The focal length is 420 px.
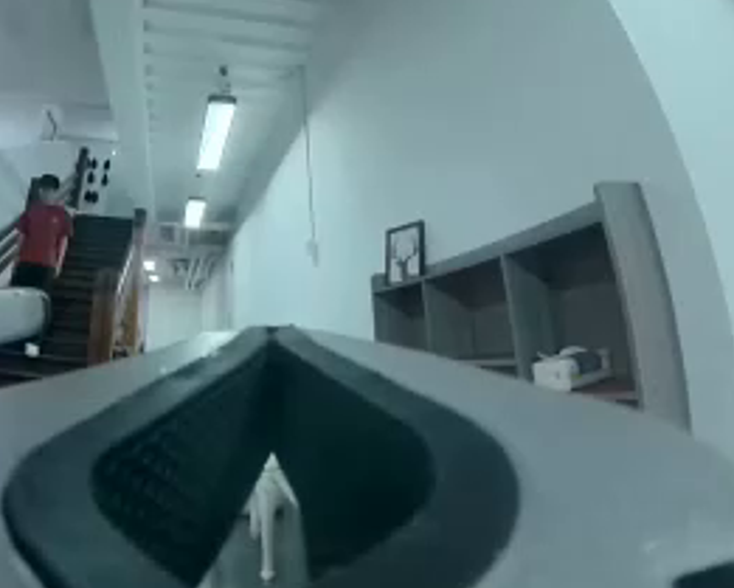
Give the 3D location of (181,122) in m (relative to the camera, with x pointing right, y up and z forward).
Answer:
(-1.569, 1.390, 3.165)

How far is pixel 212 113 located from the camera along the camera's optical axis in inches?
95.78

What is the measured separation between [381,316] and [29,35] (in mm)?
3035

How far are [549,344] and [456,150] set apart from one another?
60.5cm

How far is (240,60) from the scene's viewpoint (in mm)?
2419

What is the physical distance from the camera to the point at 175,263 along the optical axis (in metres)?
5.000

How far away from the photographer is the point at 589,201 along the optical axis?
0.837m

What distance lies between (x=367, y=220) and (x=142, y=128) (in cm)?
223.4

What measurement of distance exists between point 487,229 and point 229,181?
4008 mm

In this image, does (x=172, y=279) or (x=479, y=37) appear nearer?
(x=479, y=37)

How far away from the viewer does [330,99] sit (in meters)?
2.138

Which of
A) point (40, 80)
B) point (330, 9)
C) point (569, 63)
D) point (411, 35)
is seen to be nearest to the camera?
point (569, 63)

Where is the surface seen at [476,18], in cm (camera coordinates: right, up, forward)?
(34.8, 73.7, 103.3)

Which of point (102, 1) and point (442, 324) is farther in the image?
point (102, 1)

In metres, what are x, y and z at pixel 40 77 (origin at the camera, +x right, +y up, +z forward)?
(-2.661, 1.587, 2.487)

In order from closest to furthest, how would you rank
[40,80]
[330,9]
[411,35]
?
[411,35], [330,9], [40,80]

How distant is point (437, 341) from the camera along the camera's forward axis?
1160mm

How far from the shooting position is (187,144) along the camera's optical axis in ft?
11.813

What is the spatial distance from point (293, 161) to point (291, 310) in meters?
1.017

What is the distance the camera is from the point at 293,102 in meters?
2.768

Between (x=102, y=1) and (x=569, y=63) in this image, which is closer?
(x=569, y=63)

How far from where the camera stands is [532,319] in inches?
35.21

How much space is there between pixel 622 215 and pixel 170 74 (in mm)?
2883
